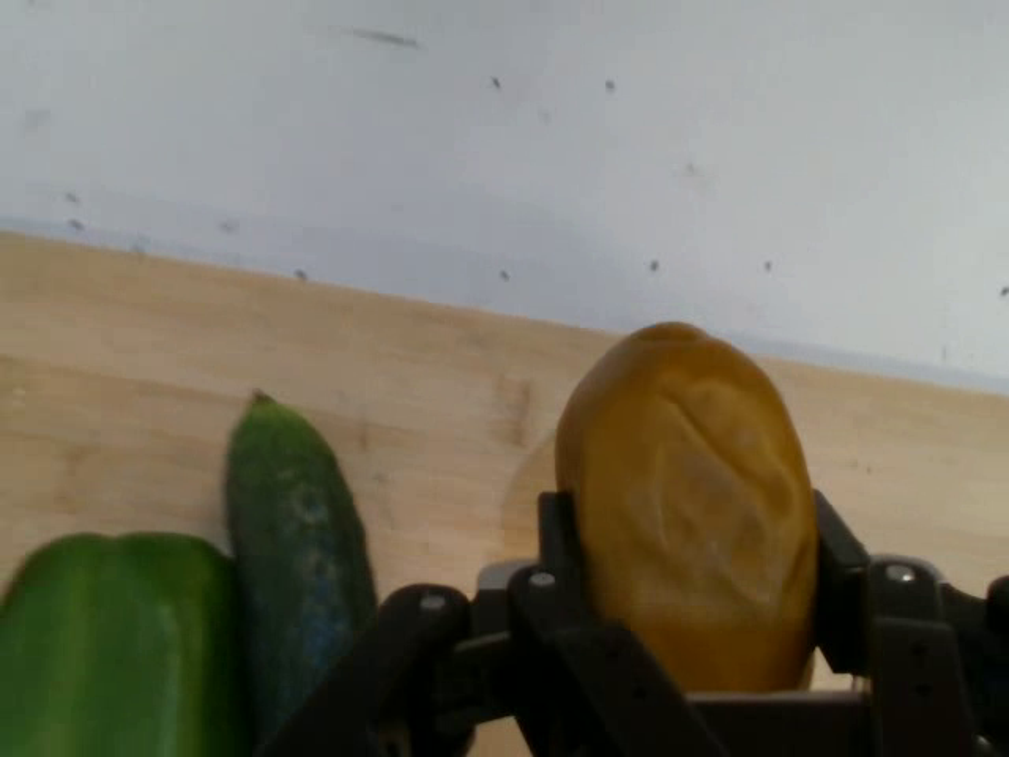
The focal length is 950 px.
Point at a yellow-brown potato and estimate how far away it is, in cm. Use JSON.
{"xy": [688, 489], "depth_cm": 15.3}
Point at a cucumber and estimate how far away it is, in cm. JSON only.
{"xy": [292, 538], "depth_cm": 26.3}
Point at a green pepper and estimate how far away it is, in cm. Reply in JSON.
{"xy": [109, 647], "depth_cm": 23.7}
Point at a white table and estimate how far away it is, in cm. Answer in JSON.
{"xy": [631, 142], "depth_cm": 35.5}
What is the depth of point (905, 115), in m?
0.35
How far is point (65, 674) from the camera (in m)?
0.23
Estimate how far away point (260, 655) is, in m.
0.26
